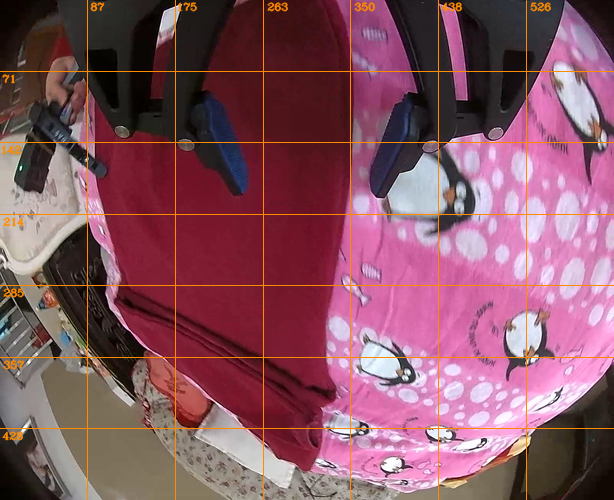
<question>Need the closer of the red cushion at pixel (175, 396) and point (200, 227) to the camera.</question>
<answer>point (200, 227)</answer>
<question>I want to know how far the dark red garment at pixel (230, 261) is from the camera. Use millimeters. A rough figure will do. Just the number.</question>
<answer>184</answer>
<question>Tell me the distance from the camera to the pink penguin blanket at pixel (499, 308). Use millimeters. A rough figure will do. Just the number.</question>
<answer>101</answer>
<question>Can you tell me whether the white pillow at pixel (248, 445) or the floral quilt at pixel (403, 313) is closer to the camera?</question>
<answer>floral quilt</answer>
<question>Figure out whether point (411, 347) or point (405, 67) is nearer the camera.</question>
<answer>point (405, 67)</answer>
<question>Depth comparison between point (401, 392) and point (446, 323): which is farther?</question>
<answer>point (401, 392)</answer>
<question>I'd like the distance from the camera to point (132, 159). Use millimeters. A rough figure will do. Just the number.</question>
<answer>184</answer>
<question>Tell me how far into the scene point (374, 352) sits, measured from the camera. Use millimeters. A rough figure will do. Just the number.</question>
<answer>166</answer>
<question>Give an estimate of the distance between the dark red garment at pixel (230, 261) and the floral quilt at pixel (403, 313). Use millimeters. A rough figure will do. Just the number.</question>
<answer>135</answer>
